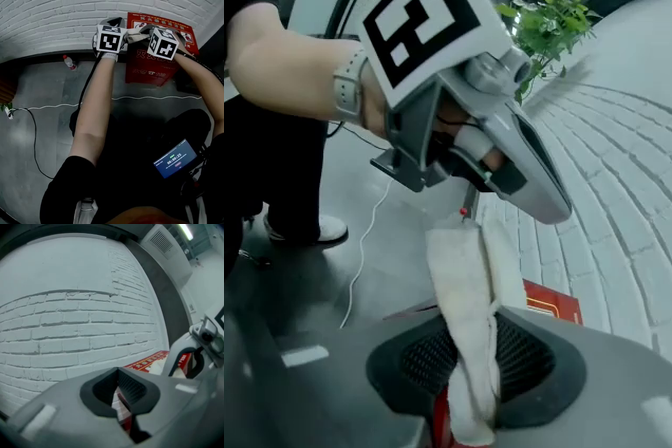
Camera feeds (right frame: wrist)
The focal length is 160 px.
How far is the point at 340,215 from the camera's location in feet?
2.112

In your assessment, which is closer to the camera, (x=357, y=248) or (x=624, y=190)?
(x=624, y=190)

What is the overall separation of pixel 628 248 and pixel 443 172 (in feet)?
1.077

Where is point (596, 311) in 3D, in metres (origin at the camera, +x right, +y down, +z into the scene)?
(0.245, 0.153, 0.176)

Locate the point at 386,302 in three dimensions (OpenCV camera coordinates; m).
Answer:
(-0.235, 0.284, 0.551)

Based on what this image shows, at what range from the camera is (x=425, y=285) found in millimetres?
649

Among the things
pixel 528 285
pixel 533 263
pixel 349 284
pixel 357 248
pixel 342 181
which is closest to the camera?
pixel 528 285

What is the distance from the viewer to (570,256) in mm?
279

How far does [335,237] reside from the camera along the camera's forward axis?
551mm

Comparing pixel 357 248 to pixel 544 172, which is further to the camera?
pixel 357 248

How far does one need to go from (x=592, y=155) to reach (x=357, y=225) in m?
0.885

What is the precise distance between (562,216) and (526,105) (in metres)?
1.676

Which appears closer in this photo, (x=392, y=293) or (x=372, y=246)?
(x=392, y=293)

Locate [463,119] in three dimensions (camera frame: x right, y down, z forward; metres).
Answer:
(0.006, -0.056, 0.077)

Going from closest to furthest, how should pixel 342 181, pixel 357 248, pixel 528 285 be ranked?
pixel 528 285
pixel 357 248
pixel 342 181

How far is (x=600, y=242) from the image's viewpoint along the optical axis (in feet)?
0.735

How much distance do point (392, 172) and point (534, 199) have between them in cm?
12.3

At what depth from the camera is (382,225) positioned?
28.10 inches

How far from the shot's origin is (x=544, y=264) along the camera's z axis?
0.334 meters

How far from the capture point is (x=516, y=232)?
0.498 m

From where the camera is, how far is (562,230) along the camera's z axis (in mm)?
327

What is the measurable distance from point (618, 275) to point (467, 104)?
329 mm

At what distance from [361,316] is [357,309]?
0.094 ft
